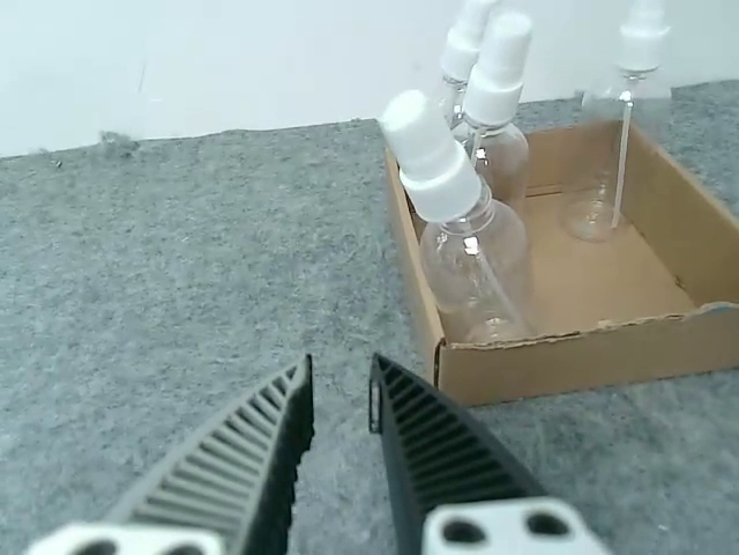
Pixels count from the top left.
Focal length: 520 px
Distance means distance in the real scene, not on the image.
From point (241, 488), how far is point (237, 272)? 27.5 cm
Tell which is farther away: point (241, 488) or point (285, 140). point (285, 140)
Please estimate how far point (338, 234) lies from point (420, 177). 21.5 cm
Say the depth of point (696, 96). 46.2 cm
